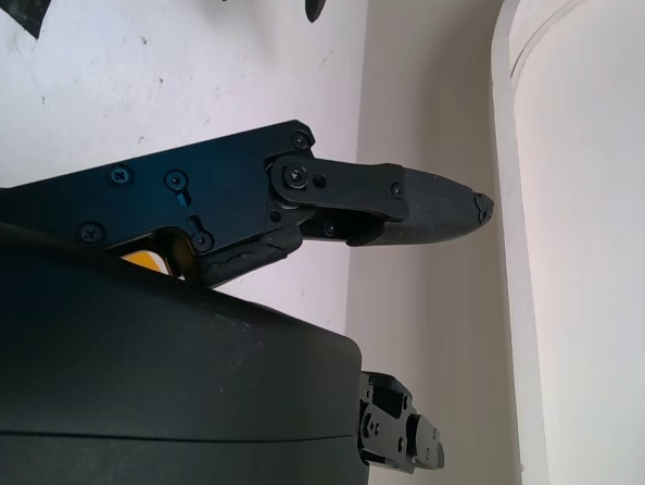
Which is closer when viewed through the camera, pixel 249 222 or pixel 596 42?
pixel 249 222

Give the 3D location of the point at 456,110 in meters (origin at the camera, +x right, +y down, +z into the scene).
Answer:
(0.248, -0.244, 0.783)

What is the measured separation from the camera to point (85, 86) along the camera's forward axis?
228 mm

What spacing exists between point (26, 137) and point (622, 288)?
0.702 meters

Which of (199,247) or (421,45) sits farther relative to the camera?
(421,45)

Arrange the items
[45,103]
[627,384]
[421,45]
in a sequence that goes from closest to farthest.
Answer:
[45,103] < [627,384] < [421,45]

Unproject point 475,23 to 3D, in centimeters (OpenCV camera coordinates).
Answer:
(30.3, -43.4, 83.4)

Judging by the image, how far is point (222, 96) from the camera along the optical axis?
349mm

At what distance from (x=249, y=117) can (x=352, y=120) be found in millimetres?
362

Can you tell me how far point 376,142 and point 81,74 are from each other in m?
0.596

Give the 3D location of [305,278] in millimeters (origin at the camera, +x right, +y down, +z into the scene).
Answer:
(-20, 43, 511)

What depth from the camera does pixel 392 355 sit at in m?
0.651

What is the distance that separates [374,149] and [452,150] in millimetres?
139

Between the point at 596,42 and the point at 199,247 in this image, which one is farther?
the point at 596,42

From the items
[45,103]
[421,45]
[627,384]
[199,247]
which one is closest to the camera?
[199,247]

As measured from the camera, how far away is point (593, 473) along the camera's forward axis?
0.539 metres

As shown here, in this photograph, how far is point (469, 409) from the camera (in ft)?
1.960

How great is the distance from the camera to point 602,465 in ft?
1.771

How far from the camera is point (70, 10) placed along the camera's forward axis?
0.221 m

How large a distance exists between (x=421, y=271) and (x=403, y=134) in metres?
0.265

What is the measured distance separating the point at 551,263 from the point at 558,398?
19.3 cm

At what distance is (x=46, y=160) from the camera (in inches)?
8.14

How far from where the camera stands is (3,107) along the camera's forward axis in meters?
0.189
